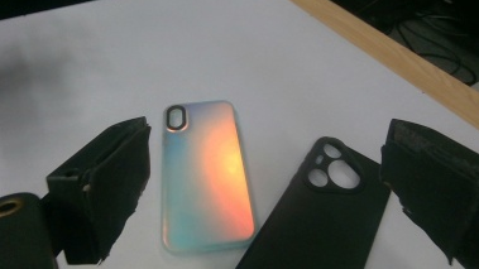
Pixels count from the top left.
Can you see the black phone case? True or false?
True

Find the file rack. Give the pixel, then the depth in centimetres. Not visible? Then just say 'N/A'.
N/A

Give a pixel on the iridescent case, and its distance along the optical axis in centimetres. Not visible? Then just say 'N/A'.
(206,174), 24.9 cm

